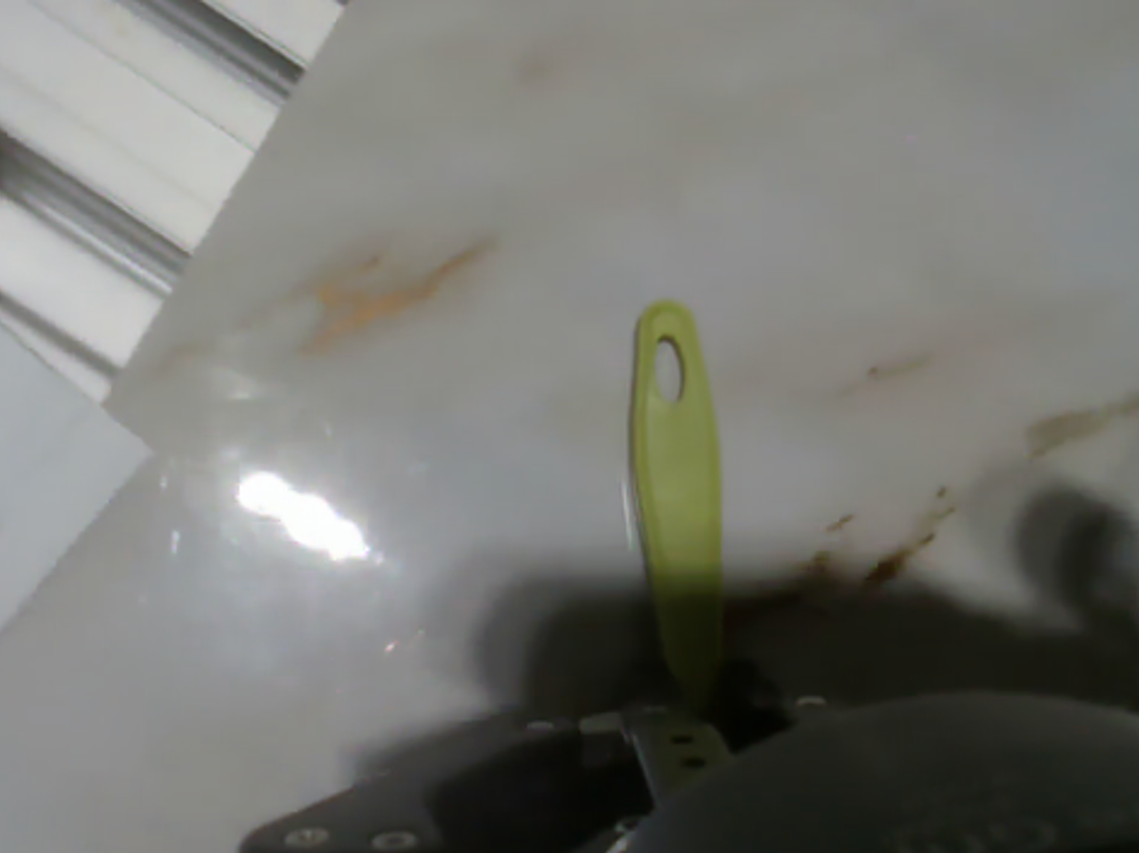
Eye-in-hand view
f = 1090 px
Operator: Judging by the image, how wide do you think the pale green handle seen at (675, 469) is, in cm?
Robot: 1.7 cm
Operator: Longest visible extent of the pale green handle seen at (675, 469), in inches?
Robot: Roughly 3.0 in.
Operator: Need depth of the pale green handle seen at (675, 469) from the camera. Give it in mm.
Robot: 218 mm from the camera.
